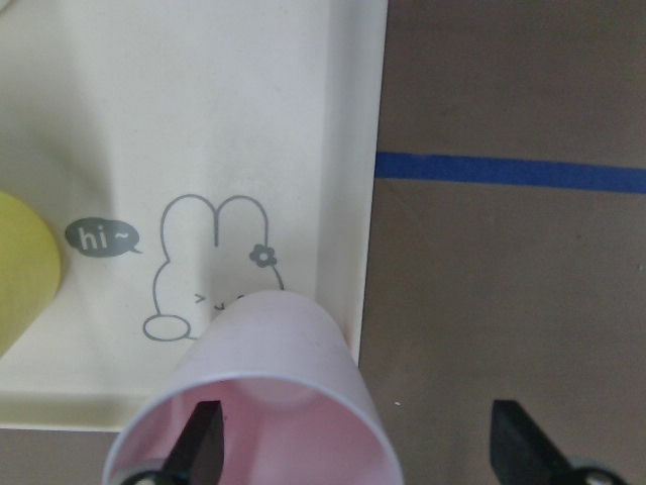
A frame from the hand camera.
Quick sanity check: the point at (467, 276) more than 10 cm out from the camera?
yep
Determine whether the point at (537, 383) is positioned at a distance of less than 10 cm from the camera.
nope
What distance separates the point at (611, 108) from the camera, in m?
0.180
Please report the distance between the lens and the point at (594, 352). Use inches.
8.2
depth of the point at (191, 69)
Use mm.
169
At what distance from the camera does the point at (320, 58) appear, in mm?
169
